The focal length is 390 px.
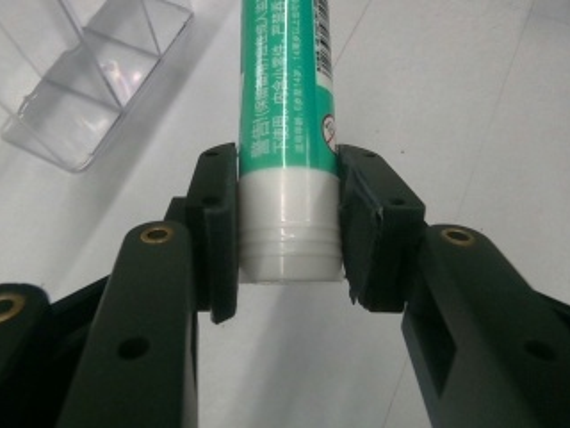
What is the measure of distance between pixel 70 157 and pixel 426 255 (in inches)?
7.61

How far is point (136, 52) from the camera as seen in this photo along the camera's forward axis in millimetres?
226

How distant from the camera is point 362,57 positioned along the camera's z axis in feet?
0.756

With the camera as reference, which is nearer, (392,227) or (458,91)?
(392,227)

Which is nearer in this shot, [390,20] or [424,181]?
[424,181]

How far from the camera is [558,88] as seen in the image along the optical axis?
229 millimetres

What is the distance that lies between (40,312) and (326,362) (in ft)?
0.444

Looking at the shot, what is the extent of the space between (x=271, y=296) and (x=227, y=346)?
0.030 metres

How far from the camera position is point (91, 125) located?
20.8 cm

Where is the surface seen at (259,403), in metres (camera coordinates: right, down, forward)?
(-0.011, 0.081, 0.163)

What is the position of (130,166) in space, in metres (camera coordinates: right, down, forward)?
(-0.082, -0.025, 0.200)

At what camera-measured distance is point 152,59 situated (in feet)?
0.738

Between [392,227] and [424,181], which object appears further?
[424,181]

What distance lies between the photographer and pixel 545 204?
7.95 inches

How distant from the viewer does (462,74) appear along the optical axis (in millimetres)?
230

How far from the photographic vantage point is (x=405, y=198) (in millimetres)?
80

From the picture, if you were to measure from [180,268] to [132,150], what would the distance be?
15.8cm

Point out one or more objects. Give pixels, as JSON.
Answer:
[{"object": "clear plastic organizer box", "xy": [52, 84]}, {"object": "green-and-white tube", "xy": [287, 115]}]
